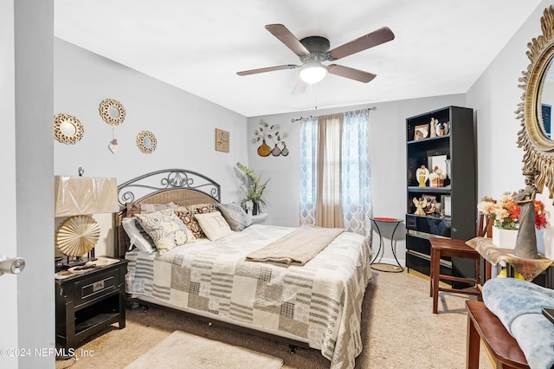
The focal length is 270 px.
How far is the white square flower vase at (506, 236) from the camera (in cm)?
194.1
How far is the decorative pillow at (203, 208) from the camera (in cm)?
343.2
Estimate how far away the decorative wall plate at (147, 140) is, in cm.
318.2
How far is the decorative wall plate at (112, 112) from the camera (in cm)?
280.3
